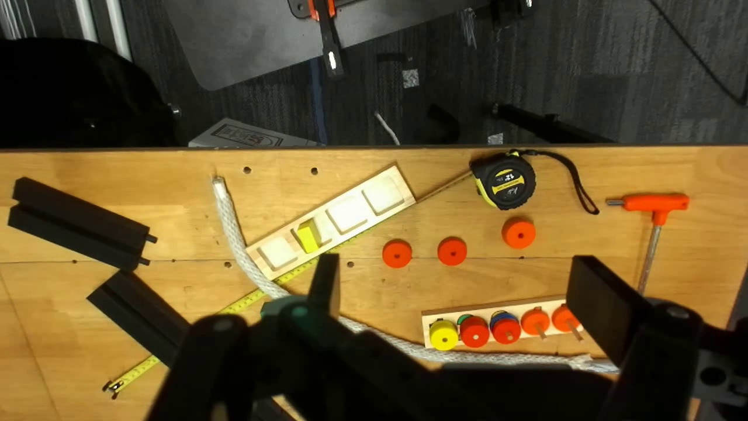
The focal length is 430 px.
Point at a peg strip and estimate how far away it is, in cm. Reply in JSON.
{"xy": [433, 318], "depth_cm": 57.5}
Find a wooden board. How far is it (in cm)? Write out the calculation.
Location: (274, 235)
Endpoints: (257, 265), (406, 182)
Size in pixels = sqrt((406 - 257)^2 + (265 - 182)^2) = 171 px
Physical size: about 21.9 cm
Depth = focal length * physical size / size in pixels = 430 * 21.9 / 171 = 55.1 cm
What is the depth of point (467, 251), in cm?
54.6
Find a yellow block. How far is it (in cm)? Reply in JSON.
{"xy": [309, 235], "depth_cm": 52.7}
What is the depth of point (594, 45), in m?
1.250
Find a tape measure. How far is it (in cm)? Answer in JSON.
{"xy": [503, 182], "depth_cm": 47.3}
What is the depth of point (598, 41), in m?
1.244
